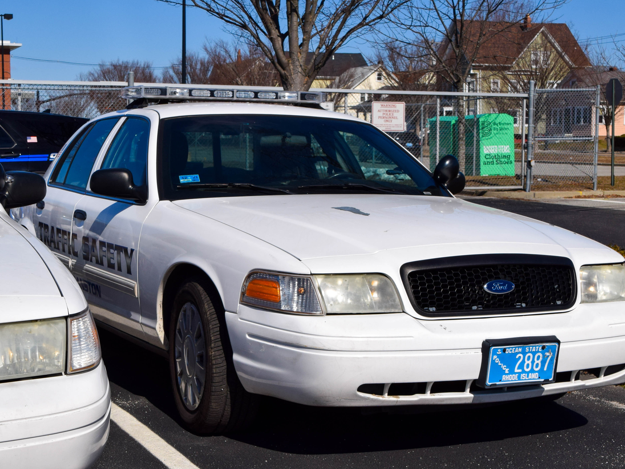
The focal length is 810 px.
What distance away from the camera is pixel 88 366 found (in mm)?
2517

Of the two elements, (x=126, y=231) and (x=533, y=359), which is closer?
(x=533, y=359)

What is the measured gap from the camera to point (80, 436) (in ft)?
7.78

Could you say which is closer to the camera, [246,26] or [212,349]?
[212,349]

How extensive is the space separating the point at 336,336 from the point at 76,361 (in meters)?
0.98

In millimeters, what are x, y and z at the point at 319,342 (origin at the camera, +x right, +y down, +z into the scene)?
(25, 401, 3039)

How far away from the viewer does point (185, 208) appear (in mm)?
4018

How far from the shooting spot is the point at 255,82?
4009 cm

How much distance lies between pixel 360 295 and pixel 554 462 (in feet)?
3.87

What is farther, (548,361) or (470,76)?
(470,76)

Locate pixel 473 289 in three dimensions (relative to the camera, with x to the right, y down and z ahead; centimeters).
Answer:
(65, 22, 328)

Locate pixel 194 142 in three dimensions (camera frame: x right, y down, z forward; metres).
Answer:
(-0.65, -0.51, 4.51)

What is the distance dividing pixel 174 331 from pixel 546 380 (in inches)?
67.6

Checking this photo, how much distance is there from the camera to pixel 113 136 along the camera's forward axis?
198 inches

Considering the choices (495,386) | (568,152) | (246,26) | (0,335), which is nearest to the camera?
(0,335)

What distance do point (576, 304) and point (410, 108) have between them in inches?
628

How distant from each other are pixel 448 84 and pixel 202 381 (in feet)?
106

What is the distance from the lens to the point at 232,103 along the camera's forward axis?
5079mm

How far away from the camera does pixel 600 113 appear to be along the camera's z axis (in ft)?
176

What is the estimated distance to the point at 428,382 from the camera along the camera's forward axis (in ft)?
10.3

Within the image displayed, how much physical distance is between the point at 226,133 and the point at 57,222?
1353mm

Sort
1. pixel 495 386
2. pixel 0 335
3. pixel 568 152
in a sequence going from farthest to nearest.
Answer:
1. pixel 568 152
2. pixel 495 386
3. pixel 0 335

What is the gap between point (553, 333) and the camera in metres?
3.29
